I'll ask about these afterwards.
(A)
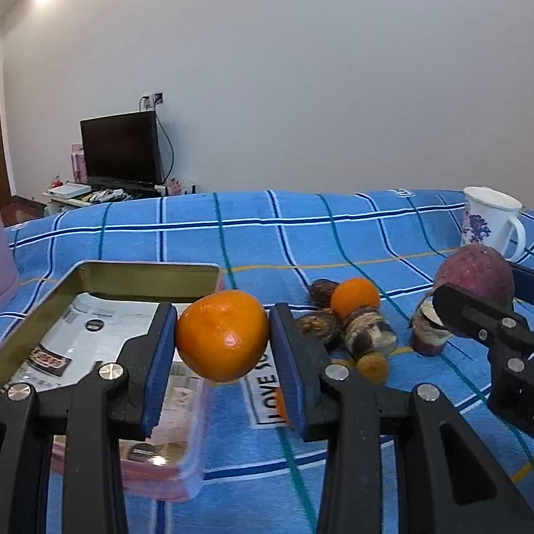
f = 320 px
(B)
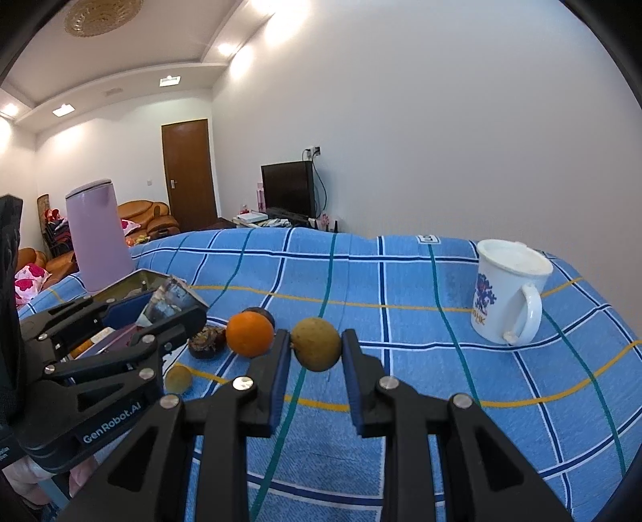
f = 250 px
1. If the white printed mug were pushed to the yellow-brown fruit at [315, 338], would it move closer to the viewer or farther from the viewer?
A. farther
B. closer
B
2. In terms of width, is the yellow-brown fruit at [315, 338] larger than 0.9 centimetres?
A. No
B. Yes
B
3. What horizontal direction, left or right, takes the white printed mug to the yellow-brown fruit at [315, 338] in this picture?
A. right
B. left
B
